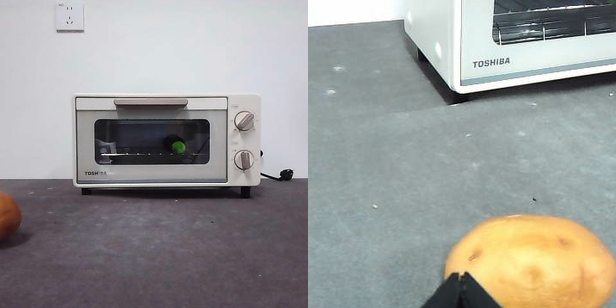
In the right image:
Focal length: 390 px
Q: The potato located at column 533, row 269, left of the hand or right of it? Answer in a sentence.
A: To grasp the potato located at column 533, row 269, the jaws have to slide right.
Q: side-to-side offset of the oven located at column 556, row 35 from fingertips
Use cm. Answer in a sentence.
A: Compared with the fingertips, the oven located at column 556, row 35 sits off to the side by 10.2 cm to the right.
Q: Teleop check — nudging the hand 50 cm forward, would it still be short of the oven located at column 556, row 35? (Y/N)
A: N
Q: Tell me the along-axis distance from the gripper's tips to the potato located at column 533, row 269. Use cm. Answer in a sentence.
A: The approach-axis offset between the TCP and the potato located at column 533, row 269 is 6.4 cm.
